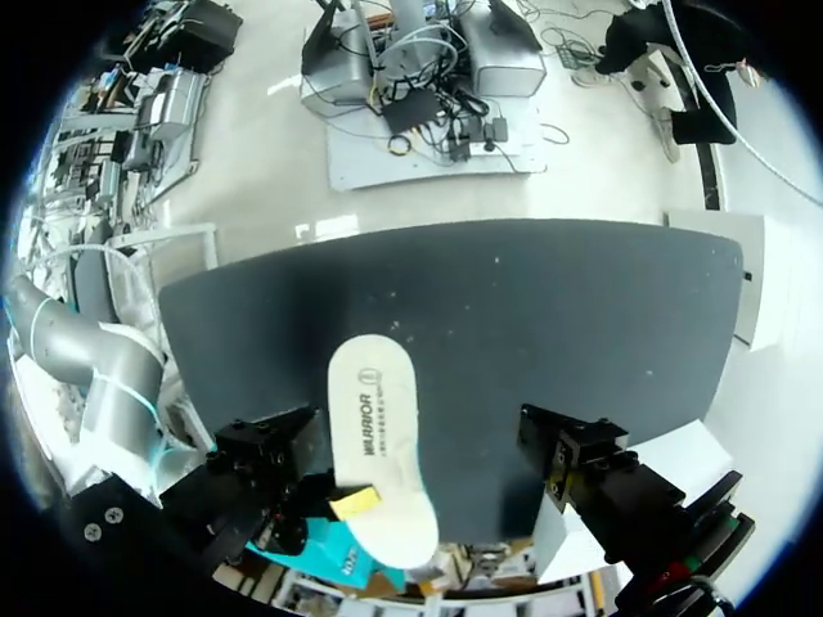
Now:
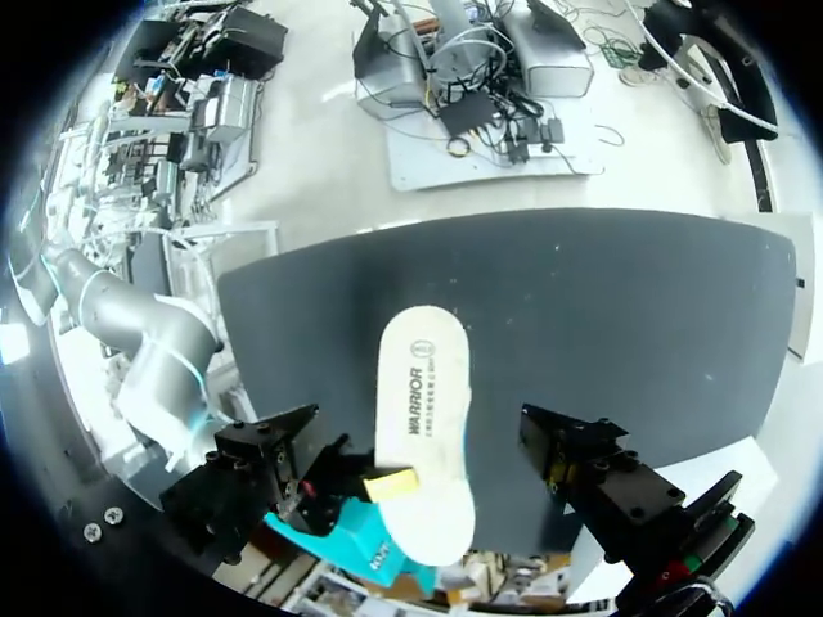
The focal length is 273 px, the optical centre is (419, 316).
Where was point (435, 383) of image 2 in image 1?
[384, 408]
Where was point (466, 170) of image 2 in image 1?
[405, 168]
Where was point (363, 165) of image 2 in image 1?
[302, 163]
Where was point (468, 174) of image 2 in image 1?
[408, 172]
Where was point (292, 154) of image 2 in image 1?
[232, 152]
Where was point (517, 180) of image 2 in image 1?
[457, 178]
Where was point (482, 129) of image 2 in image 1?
[425, 127]
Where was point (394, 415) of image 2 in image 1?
[348, 439]
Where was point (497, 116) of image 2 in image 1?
[441, 114]
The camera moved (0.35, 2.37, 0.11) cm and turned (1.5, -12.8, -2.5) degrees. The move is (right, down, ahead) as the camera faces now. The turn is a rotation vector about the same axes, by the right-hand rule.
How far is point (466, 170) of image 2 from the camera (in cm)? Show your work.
In image 1: (405, 168)
Lens distortion: too large to triangulate
Estimated depth ≈ 85.8 cm
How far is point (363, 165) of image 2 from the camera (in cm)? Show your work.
In image 1: (302, 163)
Lens distortion: too large to triangulate
Estimated depth ≈ 106.2 cm
